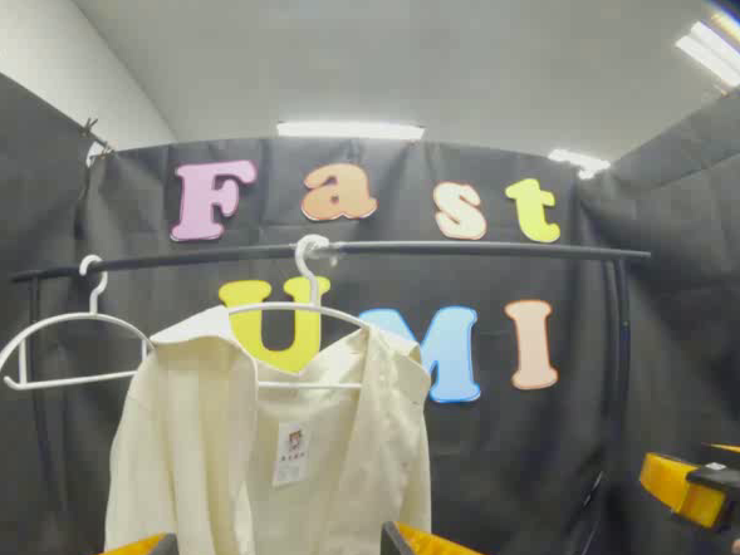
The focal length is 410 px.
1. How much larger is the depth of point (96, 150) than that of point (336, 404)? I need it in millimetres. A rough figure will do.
875
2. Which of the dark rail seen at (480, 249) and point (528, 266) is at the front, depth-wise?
dark rail seen at (480, 249)
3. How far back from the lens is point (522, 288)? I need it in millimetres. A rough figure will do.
1120
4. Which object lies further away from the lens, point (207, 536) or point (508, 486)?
point (508, 486)
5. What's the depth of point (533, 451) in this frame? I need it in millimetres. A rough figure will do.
983
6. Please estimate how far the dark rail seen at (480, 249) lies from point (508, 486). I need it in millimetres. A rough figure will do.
853
